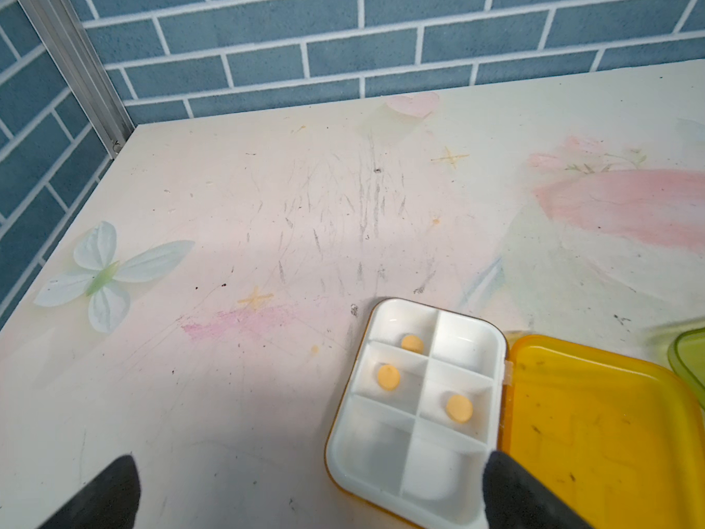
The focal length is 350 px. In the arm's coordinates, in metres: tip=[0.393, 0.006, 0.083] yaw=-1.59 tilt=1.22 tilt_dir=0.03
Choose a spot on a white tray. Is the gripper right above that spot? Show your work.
White tray: at (402, 456)
Where the gripper would land: (330, 511)
Gap right in the image: about 0.033 m
Gap up in the image: about 0.018 m
Image right, in the arm's axes = (cos(yaw), sin(yaw)) = (cos(-1.59), sin(-1.59)) = (-0.019, -1.000)
Image up, in the arm's axes = (-sin(yaw), cos(yaw)) = (1.000, -0.019)
Move = gap right * image right + gap up * image up = 0.033 * (-0.019, -1.000) + 0.018 * (1.000, -0.019) = (0.017, -0.033) m
Goal = tip + move = (0.393, 0.006) + (0.017, -0.033) = (0.410, -0.027) m
Length of the move = sqrt(0.017^2 + (-0.033)^2) = 0.037 m
Lined up (within 0.02 m)? 0.037 >= 0.02, so no
